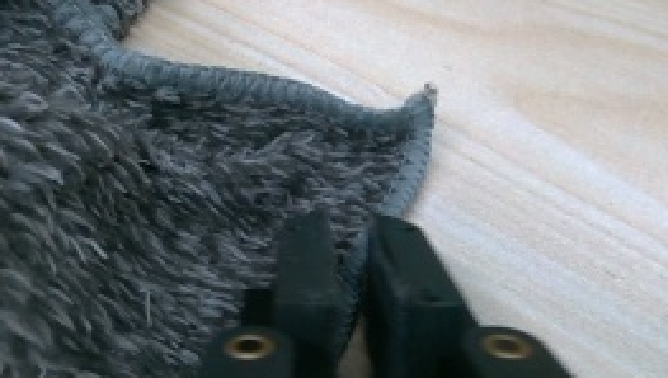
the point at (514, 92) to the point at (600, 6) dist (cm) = 3.5
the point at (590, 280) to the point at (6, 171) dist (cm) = 10.9
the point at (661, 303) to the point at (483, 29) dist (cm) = 7.6
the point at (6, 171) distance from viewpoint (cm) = 7.9
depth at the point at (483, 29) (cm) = 14.4
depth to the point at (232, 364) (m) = 0.063
